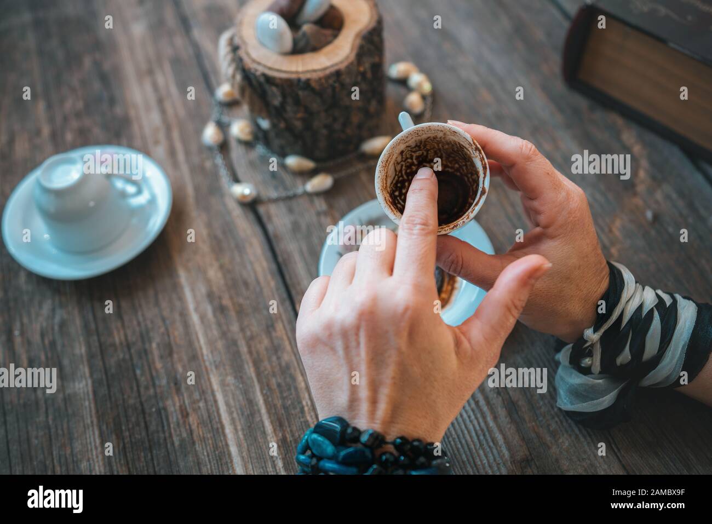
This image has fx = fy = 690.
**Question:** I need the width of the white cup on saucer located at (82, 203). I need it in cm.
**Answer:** 6 centimeters

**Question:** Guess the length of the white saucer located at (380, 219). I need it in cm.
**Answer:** 10 centimeters

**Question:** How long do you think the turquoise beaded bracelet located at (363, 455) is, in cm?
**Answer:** 7 centimeters

